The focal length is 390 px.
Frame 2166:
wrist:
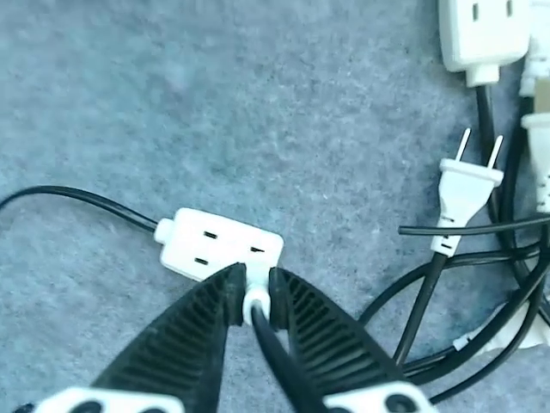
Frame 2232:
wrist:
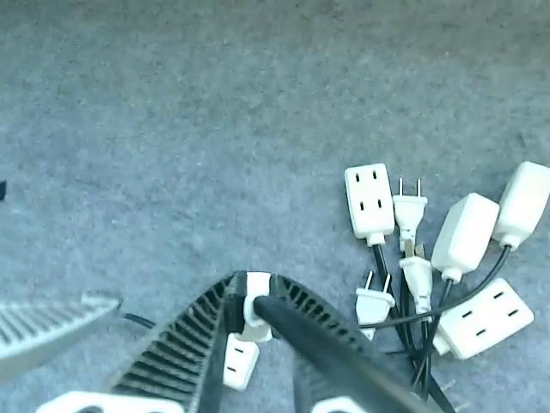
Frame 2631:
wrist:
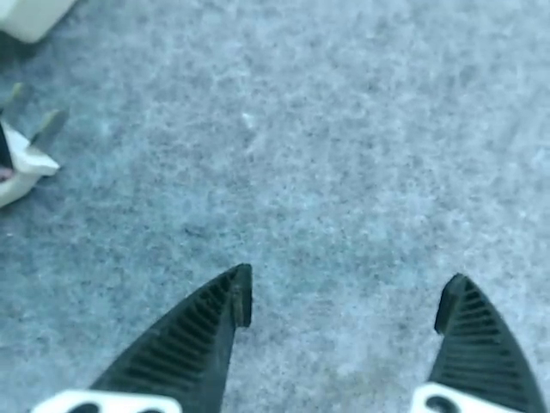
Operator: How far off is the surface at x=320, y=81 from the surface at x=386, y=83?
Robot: Roughly 2.1 cm.
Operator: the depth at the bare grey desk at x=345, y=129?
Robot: Roughly 12.4 cm.
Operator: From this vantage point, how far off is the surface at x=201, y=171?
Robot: Roughly 12.3 cm.
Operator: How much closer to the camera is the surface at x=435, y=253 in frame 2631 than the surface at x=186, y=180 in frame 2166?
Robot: 6.0 cm.
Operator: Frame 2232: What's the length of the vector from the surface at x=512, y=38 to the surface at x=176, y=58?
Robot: Roughly 29.2 cm.
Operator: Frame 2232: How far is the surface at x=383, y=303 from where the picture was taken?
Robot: Roughly 24.4 cm.
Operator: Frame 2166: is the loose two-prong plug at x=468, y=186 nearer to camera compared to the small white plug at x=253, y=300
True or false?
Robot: False.
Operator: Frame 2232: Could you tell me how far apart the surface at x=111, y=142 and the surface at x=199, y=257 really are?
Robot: Roughly 14.6 cm.
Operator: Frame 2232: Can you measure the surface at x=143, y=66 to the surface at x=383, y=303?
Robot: Roughly 31.0 cm.
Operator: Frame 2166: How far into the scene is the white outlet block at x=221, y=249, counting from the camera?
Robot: Roughly 16.6 cm.
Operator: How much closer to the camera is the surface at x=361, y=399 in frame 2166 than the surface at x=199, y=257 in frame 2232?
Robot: 21.9 cm.
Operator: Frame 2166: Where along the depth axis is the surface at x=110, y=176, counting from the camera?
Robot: Roughly 19.3 cm.
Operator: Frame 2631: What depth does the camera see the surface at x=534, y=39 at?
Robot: Roughly 12.6 cm.
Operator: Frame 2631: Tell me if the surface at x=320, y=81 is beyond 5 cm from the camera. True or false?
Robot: True.
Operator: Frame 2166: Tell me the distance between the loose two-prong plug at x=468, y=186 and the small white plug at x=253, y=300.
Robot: Roughly 10.0 cm.
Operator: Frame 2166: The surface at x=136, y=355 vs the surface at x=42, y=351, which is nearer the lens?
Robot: The surface at x=136, y=355.
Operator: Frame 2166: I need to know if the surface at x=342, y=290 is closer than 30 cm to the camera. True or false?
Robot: True.
